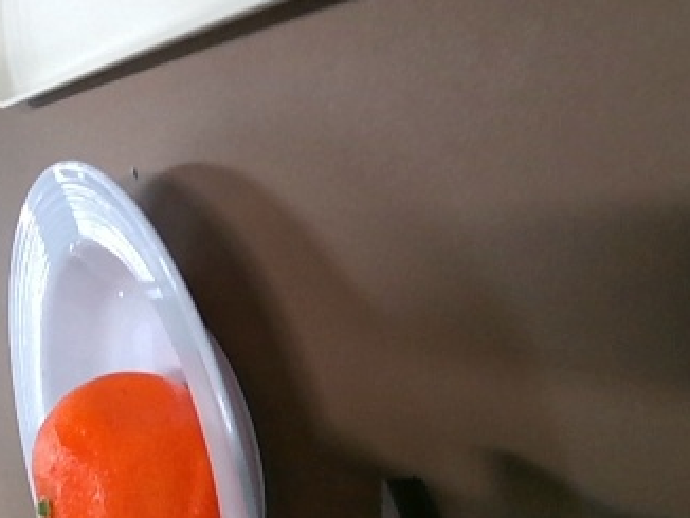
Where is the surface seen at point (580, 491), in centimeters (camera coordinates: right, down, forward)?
(4.5, 4.5, 16.9)

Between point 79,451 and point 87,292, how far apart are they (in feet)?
0.298

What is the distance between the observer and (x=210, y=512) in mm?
245

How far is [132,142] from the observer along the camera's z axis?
1.031 feet

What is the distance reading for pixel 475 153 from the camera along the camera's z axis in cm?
17.5

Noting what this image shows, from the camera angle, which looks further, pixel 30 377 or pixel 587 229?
pixel 30 377

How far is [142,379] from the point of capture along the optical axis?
0.262 metres

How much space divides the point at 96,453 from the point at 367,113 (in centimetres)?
13.0

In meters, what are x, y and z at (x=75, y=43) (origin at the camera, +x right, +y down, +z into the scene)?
(-0.116, -0.093, 0.336)

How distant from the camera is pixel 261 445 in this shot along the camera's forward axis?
0.267m

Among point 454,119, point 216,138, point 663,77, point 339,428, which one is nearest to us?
point 663,77

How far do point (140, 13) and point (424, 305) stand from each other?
16.1 centimetres

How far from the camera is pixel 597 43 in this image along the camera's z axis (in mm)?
149

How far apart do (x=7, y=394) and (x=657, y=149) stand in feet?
1.666

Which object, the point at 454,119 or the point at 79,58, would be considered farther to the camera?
the point at 79,58

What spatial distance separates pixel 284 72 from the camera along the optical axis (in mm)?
224

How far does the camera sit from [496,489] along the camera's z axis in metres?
0.187

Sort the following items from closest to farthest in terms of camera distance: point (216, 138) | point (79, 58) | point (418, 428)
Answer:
point (418, 428) → point (216, 138) → point (79, 58)

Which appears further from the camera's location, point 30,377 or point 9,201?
point 9,201

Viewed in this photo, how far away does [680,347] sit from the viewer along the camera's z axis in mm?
147

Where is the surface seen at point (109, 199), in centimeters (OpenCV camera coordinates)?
(-7.5, -1.9, 25.2)

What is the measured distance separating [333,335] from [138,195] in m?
0.128

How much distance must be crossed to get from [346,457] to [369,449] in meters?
0.011
